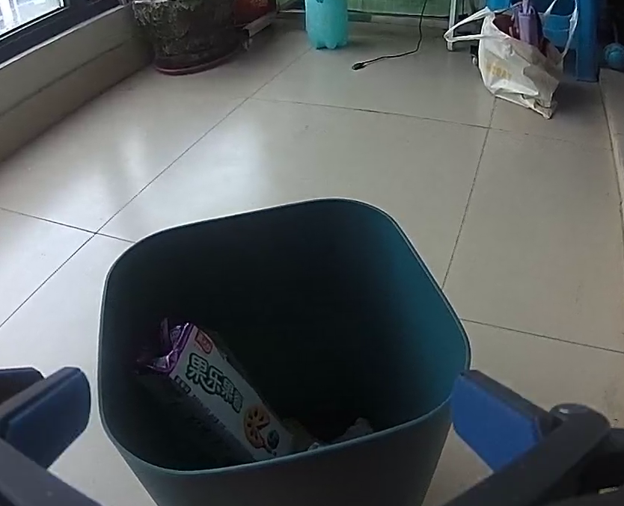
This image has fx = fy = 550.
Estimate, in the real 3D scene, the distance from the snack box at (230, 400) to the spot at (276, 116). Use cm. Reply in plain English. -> The real-world distance between the snack box at (230, 400) and the spot at (276, 116) is approximately 90.9 centimetres.
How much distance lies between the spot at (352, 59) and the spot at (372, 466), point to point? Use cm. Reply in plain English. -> The estimated distance from the spot at (372, 466) to the spot at (352, 59) is 136.6 centimetres.
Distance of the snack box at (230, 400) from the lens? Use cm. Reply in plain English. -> The estimated depth of the snack box at (230, 400) from the camera is 40.1 centimetres.
